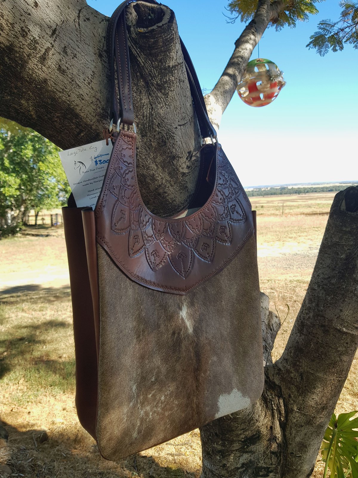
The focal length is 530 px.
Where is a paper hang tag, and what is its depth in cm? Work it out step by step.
Position in the image: (86, 171)
Endpoints: (81, 207), (90, 143)
Size in the image = sqrt((90 - 81)**2 + (207 - 143)**2) = 65 px
Real size ~ 10.3 cm
Depth = focal length * real size / size in the image = 530 * 10.3 / 65 = 84.0 cm
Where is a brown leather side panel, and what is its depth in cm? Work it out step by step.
Position in the image: (81, 320)
Endpoints: (73, 207), (94, 437)
Size in the image = sqrt((94 - 73)**2 + (437 - 207)**2) = 231 px
Real size ~ 38.6 cm
Depth = focal length * real size / size in the image = 530 * 38.6 / 231 = 88.6 cm
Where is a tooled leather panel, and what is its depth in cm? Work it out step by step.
Position in the image: (169, 237)
Endpoints: (96, 207), (242, 246)
Size in the image = sqrt((242 - 96)**2 + (246 - 207)**2) = 151 px
Real size ~ 24.2 cm
Depth = focal length * real size / size in the image = 530 * 24.2 / 151 = 84.9 cm
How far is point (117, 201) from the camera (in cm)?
79.1
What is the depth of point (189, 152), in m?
0.970
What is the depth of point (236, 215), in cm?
94.2
